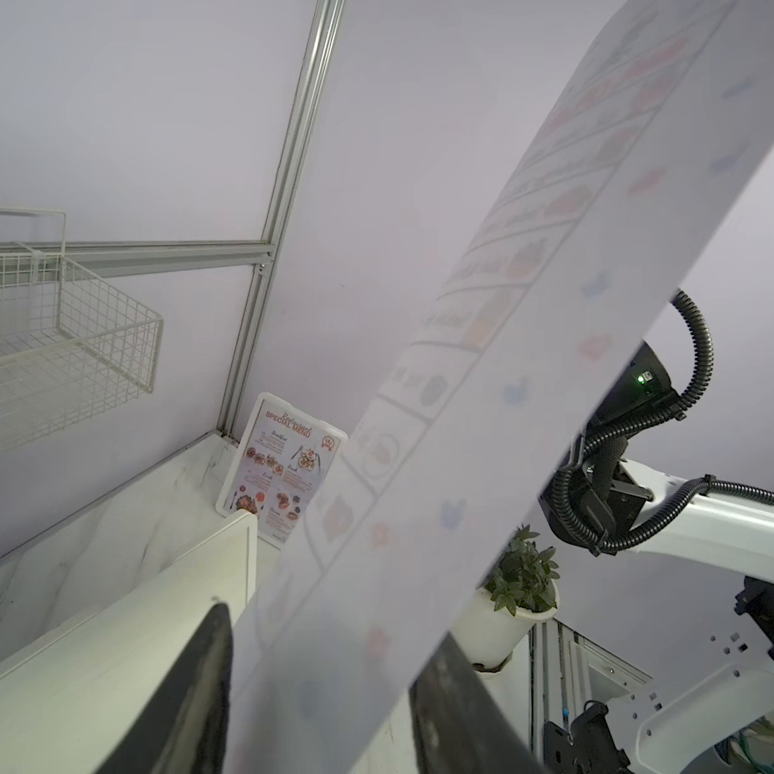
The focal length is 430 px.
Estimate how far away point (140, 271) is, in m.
0.578
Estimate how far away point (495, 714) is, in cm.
6.5
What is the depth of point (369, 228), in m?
0.776
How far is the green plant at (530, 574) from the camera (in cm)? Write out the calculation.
Real size ≈ 10.8 cm
Edge pixels: (508, 611), (548, 547)
Apparent size = √((548 - 508)² + (611 - 547)²) = 75 px
Distance = focal length · real size / apparent size = 430 · 10.8 / 75 = 61.9 cm
